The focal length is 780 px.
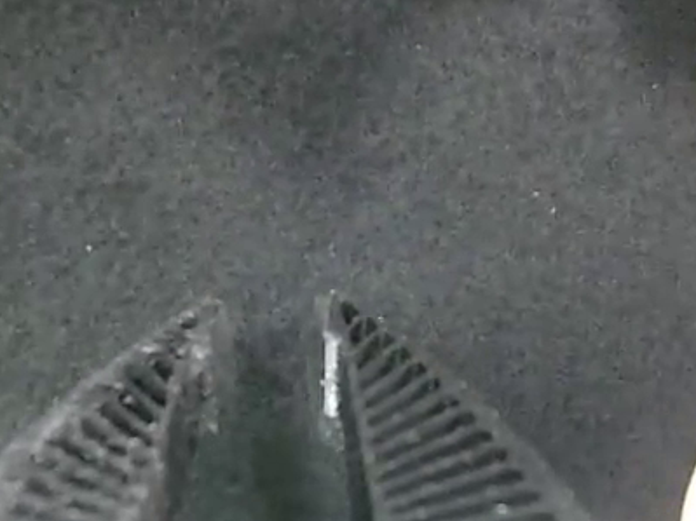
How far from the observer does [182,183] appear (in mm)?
161

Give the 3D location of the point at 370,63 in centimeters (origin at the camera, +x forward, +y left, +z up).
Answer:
(18.3, -0.5, 4.6)

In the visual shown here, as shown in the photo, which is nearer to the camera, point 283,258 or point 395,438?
point 395,438

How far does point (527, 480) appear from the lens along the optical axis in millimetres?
96

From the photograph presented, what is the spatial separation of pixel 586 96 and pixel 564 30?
0.017 m

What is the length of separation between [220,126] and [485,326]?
2.84 inches

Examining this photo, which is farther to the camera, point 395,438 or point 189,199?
point 189,199

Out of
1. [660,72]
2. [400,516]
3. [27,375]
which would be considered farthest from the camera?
[660,72]

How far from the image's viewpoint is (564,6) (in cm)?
19.3

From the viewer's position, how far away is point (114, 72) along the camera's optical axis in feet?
0.526

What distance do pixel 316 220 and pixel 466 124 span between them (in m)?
0.047

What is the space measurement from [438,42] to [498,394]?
83mm

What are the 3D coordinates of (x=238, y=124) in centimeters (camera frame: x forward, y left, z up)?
(16.7, 2.4, 2.9)

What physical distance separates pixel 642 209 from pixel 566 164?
21 mm

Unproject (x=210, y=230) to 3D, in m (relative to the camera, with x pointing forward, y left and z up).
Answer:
(0.161, 0.028, 0.006)

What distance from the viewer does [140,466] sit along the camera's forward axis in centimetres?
9.7

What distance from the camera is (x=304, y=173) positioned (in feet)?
0.557

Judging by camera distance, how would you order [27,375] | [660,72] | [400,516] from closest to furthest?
[400,516]
[27,375]
[660,72]

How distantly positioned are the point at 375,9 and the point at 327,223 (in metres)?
0.054

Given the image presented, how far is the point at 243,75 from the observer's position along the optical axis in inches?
6.68

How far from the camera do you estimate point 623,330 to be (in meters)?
0.187

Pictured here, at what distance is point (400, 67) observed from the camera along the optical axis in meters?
0.185

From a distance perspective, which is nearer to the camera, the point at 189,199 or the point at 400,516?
the point at 400,516
